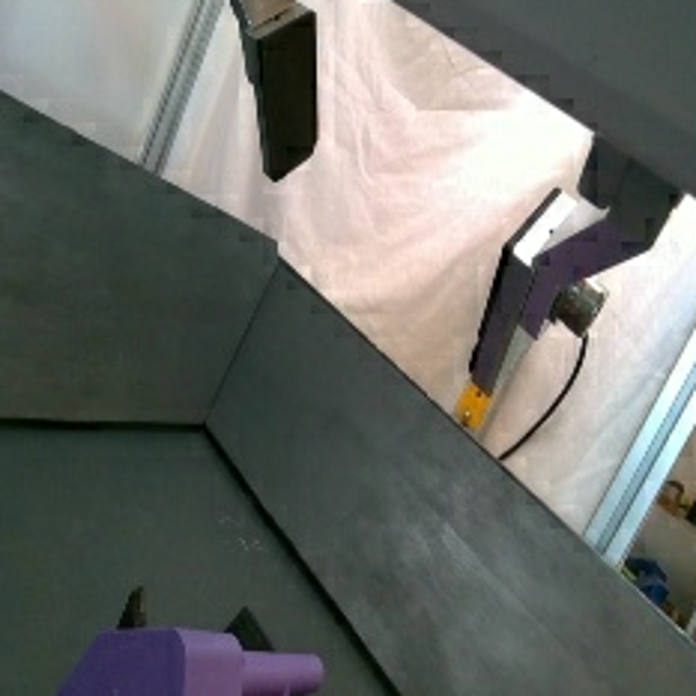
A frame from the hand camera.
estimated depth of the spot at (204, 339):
53.7 centimeters
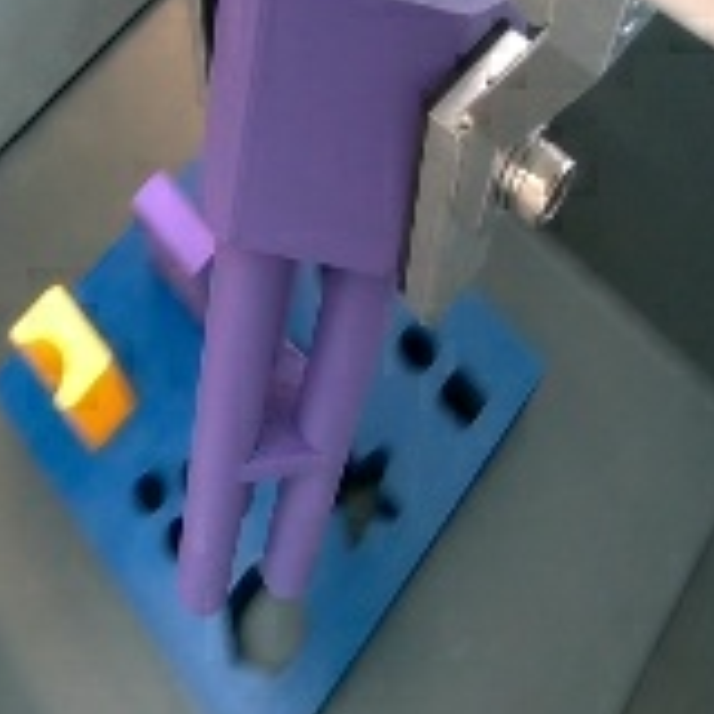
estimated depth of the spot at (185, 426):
38.7 centimeters
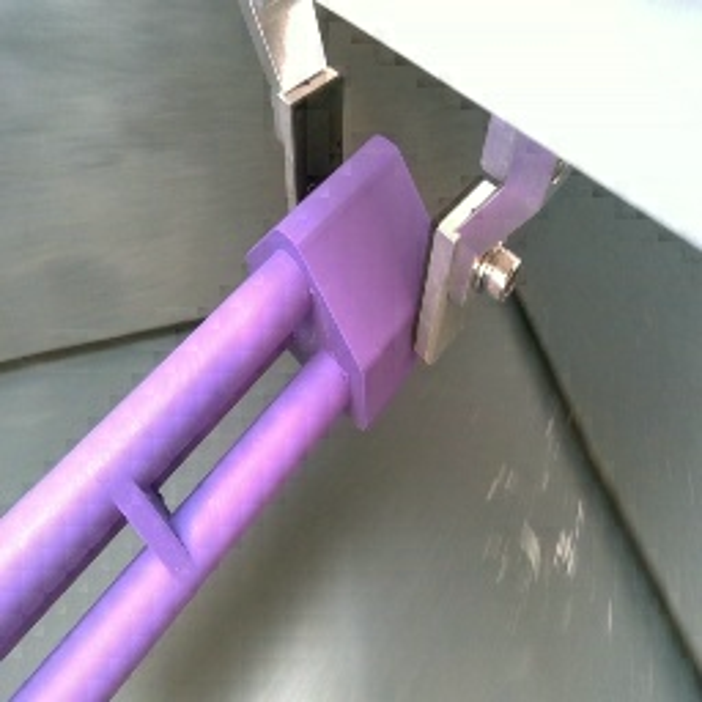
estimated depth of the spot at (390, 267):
13.3 centimeters
